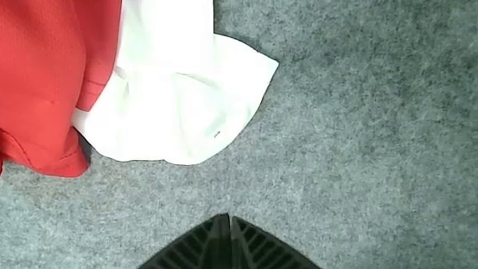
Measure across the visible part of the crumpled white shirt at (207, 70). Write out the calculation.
Physical span ≈ 7.7 cm
Opposite edges: (119, 39), (265, 91)
Apparent span = √((265 - 119)² + (91 - 39)²) = 155 px
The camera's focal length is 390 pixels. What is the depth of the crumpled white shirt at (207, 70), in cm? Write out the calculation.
Depth = focal length · physical span / apparent span = 390 · 7.7 / 155 = 19.4 cm
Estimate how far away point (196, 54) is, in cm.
20.3
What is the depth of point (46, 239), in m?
0.246
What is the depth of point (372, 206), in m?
0.229
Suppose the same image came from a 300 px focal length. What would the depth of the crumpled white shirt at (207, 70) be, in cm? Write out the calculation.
Depth = focal length · physical span / apparent span = 300 · 7.7 / 155 = 14.9 cm
